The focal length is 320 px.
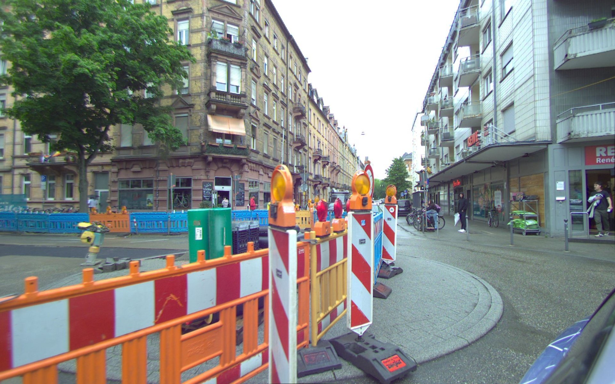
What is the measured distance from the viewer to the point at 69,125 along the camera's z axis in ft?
54.4

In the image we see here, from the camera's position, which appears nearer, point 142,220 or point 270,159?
point 142,220

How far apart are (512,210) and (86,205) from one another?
2598cm

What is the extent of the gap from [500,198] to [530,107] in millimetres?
6266

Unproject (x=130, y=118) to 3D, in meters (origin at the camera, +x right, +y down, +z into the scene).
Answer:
(-9.91, -3.83, 18.19)

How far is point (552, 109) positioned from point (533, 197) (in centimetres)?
340

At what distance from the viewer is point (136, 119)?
17.3 meters

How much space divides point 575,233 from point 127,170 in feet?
86.2

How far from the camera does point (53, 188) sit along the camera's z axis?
2675 cm

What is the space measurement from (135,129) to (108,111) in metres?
5.75

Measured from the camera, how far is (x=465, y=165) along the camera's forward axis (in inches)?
790

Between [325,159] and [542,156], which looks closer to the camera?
[542,156]

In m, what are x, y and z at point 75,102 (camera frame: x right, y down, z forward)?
(-11.80, -4.29, 16.49)

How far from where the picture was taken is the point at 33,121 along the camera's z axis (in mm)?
16269

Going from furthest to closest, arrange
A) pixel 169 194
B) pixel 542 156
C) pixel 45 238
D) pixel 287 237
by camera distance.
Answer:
pixel 169 194 > pixel 45 238 > pixel 542 156 > pixel 287 237

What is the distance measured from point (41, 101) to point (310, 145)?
107 feet

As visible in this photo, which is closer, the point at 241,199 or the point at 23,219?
the point at 23,219

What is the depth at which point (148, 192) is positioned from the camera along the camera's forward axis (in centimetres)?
2319

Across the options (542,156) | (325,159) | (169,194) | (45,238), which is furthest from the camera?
(325,159)

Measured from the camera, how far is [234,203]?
75.3 ft

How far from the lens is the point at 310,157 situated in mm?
44847

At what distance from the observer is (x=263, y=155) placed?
2722cm

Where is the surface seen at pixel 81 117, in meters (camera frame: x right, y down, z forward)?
(-11.67, -3.56, 16.71)
